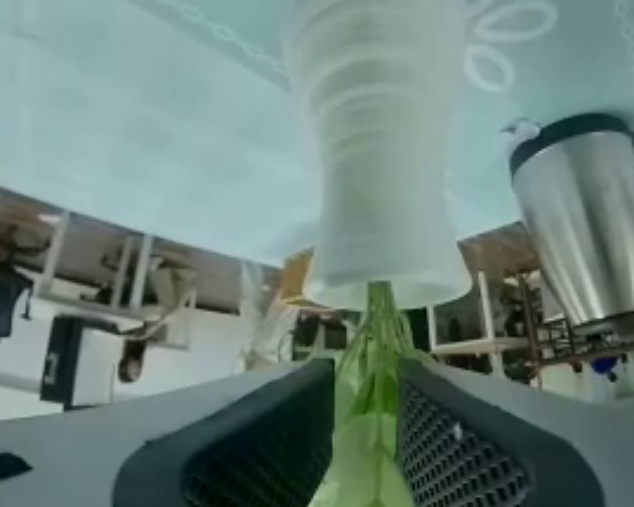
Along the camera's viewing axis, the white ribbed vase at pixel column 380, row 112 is 4.7 inches out.
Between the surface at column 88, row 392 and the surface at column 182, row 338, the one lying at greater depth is the surface at column 182, row 338.
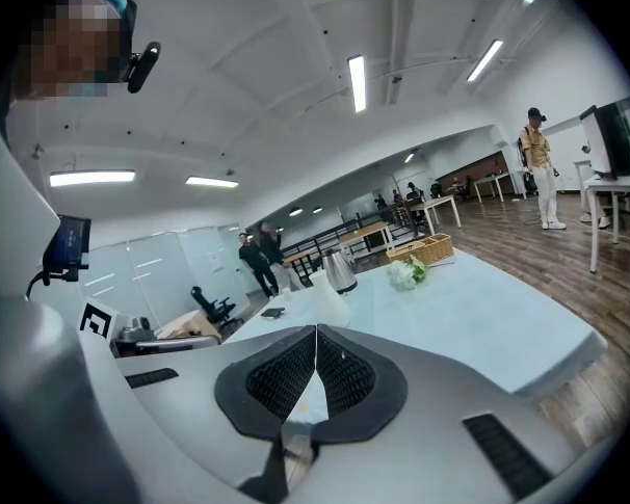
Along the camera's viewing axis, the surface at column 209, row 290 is 121.3 inches out.
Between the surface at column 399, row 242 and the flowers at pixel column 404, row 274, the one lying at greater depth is the surface at column 399, row 242.
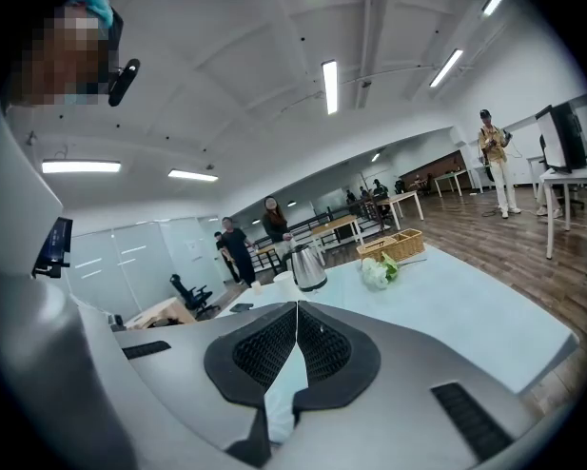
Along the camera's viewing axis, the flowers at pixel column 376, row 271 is 17.7 inches out.
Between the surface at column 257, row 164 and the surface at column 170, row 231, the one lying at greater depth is the surface at column 257, row 164.
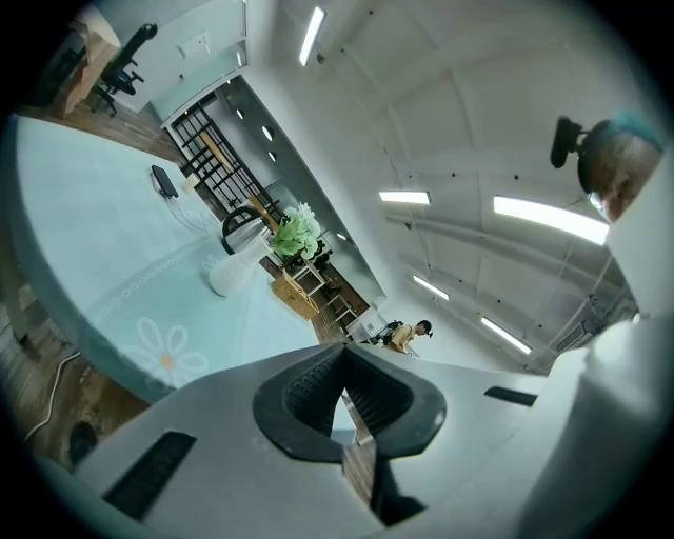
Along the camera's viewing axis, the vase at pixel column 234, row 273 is 14.6 inches out.
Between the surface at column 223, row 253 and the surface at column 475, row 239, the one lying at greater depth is the surface at column 475, row 239.
